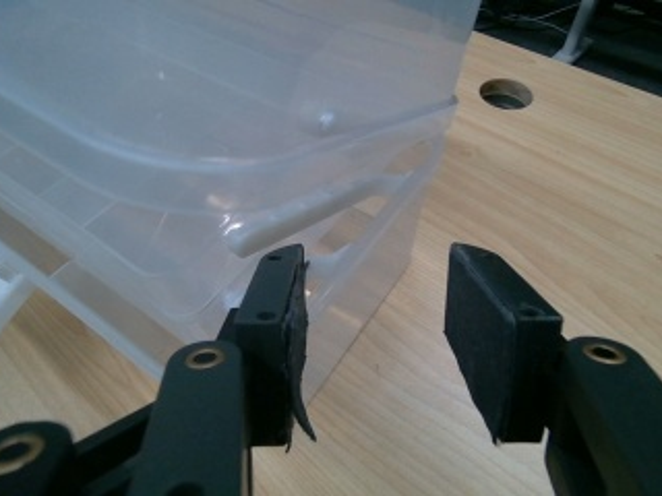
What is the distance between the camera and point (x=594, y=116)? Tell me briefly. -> 396 mm.
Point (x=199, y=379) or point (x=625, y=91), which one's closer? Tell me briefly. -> Point (x=199, y=379) is in front.
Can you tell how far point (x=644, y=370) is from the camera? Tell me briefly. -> Around 64 mm.
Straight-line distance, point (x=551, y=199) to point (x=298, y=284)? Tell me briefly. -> 304 mm
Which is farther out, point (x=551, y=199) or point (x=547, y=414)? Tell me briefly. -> point (x=551, y=199)
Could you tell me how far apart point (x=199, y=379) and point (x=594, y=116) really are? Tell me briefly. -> It comes to 440 mm.
